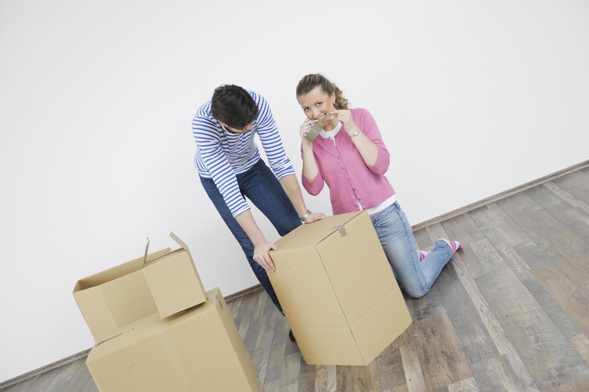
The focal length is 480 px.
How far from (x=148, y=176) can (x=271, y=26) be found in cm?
114

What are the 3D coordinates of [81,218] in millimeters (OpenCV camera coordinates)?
(-1295, 136, 2924)

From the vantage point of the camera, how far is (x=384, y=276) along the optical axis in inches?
71.1

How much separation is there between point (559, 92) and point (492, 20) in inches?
23.1

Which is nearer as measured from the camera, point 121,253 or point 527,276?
point 527,276

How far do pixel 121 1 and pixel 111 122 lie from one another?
685 mm

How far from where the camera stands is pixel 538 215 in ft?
8.05

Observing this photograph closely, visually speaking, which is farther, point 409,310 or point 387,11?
point 387,11

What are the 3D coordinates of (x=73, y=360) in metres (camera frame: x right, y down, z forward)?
(-1.40, 1.05, 3.04)

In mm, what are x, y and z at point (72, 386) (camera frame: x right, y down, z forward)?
(-1188, 1020, 2568)

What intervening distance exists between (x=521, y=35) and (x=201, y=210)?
6.95 ft

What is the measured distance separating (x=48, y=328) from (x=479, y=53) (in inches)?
123

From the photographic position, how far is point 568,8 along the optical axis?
9.03 ft

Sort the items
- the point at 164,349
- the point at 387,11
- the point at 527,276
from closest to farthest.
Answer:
1. the point at 164,349
2. the point at 527,276
3. the point at 387,11

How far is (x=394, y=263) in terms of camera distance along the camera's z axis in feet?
6.71

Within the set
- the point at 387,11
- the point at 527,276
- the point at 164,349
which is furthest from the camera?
the point at 387,11

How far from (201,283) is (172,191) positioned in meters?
1.35

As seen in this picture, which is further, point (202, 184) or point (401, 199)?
point (401, 199)

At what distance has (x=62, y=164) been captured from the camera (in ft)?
9.37

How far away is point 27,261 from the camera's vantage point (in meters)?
2.96

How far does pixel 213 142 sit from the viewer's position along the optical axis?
1844 mm

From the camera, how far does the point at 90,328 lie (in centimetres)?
192

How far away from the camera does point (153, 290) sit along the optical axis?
5.30 feet
